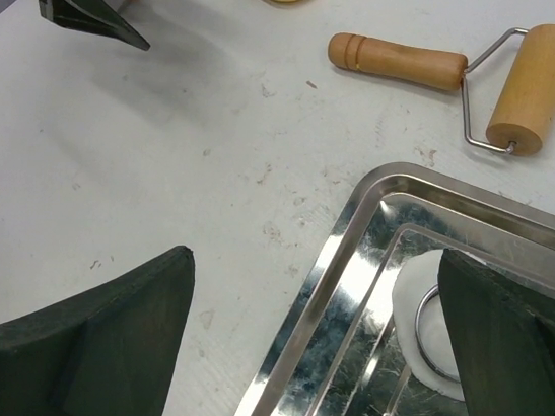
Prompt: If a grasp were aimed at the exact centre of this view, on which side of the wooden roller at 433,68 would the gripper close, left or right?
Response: left

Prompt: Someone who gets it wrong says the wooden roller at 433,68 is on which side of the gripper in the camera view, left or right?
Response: left

